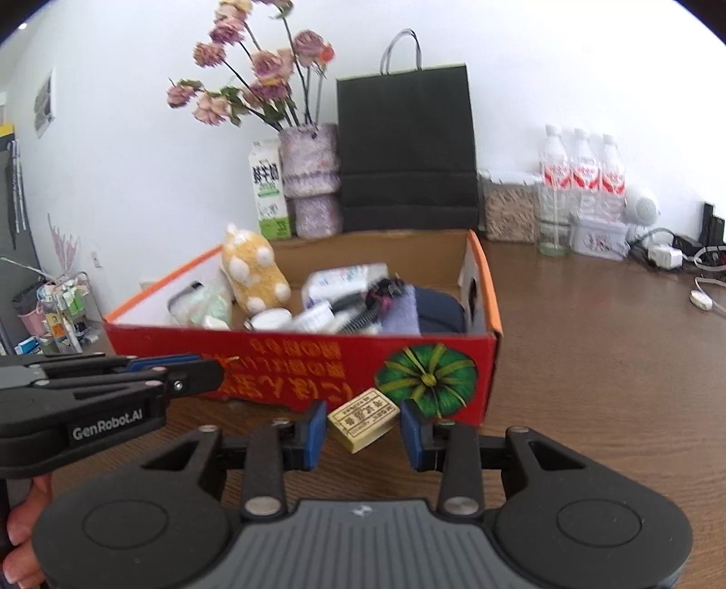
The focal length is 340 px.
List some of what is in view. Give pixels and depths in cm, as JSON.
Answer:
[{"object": "matt black paper bag", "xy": [405, 154], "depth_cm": 54.6}, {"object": "small paper-labelled block", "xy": [363, 419], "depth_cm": 14.3}, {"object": "knitted lilac cloth", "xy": [399, 312], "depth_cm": 24.4}, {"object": "cardboard box", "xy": [317, 376], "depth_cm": 20.9}]

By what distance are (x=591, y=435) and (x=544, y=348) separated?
0.11 m

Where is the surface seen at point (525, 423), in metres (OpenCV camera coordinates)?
(0.108, 0.065, 0.202)

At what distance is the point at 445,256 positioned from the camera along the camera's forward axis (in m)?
0.38

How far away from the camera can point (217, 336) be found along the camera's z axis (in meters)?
0.21

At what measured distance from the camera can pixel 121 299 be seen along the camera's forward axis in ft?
4.21

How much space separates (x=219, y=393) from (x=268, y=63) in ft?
1.78

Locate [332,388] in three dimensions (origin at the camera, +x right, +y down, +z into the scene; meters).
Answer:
(-0.020, 0.039, 0.212)

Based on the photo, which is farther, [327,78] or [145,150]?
[145,150]

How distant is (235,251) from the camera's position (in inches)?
12.39

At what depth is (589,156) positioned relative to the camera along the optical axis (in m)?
0.48

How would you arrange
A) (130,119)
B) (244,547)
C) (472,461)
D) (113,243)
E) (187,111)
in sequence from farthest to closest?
(113,243) → (130,119) → (187,111) → (472,461) → (244,547)

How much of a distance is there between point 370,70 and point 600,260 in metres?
0.59

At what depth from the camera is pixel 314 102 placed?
570 millimetres

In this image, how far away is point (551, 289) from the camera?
37.6 centimetres

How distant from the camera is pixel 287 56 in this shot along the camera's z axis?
17.35 inches

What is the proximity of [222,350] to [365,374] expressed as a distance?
0.325 feet

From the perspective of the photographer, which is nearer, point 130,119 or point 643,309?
point 643,309
